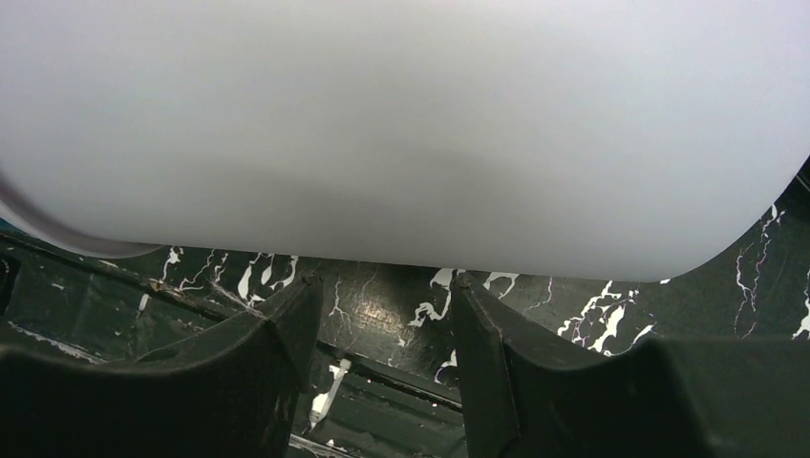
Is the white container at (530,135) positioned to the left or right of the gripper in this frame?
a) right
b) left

a)

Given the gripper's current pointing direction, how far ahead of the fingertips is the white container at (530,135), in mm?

23 millimetres

